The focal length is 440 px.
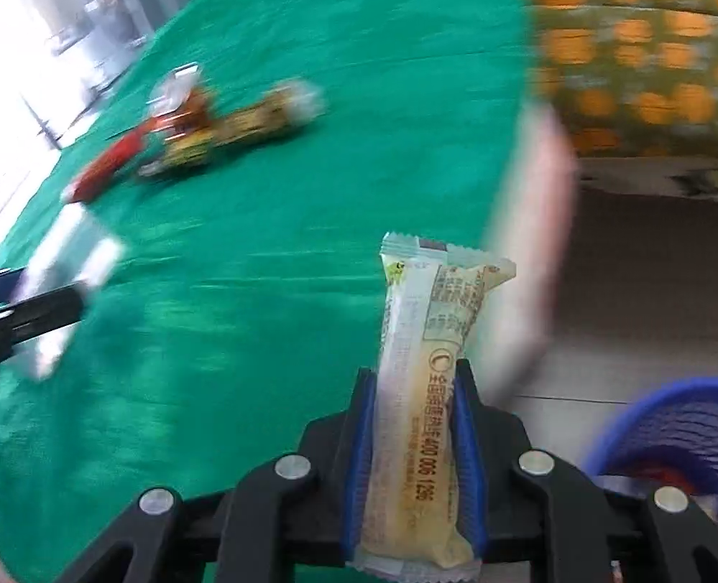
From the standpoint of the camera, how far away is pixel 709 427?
34.8cm

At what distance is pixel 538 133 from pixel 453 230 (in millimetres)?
99

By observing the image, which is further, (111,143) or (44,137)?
(44,137)

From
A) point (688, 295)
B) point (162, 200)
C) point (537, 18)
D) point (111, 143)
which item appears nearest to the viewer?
point (162, 200)

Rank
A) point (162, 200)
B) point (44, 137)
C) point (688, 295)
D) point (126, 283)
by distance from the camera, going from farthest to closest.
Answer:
1. point (44, 137)
2. point (688, 295)
3. point (162, 200)
4. point (126, 283)

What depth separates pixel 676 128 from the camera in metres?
0.35

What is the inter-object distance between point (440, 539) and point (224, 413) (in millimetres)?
143

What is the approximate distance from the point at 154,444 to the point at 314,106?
0.826 ft

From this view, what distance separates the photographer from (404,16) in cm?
42.1

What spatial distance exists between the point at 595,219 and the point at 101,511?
83.7 cm

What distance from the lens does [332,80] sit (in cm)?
37.0

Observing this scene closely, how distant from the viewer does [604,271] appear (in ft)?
2.21

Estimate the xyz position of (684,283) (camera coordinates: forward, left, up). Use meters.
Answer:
(0.601, -0.547, 0.008)

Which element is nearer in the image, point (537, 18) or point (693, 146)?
point (693, 146)

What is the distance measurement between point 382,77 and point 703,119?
340 millimetres

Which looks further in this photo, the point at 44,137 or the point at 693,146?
the point at 44,137

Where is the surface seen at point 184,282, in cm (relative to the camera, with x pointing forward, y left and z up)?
(26.5, 11.1, 0.5)

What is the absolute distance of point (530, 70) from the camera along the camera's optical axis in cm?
28.4

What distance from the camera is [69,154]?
54.7cm

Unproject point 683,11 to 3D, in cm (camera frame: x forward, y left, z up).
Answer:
(31.9, -35.5, 31.7)

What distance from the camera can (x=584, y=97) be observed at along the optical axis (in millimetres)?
392

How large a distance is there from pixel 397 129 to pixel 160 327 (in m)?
0.20

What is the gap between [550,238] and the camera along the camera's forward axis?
0.21m
